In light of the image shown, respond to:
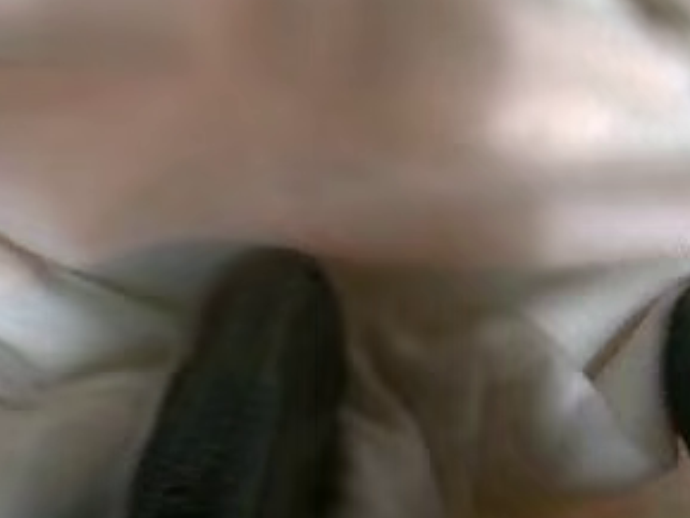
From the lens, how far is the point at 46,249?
0.318ft

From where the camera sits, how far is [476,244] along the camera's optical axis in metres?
0.097

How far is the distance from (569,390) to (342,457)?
0.078ft

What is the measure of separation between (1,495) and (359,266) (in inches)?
1.51

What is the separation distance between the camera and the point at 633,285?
0.099 meters

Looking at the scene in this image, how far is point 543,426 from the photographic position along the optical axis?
0.095 meters

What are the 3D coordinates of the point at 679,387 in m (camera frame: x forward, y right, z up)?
(0.097, 0.034, -0.013)

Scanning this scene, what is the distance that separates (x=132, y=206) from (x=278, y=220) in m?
0.014

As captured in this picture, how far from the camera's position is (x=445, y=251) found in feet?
0.319

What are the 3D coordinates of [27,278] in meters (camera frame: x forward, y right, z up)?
(0.097, -0.031, -0.002)

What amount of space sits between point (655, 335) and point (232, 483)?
0.169ft

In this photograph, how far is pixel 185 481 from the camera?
0.219 ft

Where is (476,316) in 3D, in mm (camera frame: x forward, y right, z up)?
(98, 13, -6)

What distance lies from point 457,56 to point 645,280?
0.100ft

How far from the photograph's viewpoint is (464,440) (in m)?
0.098

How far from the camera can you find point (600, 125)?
9.8 centimetres

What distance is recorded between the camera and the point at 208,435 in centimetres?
7.2
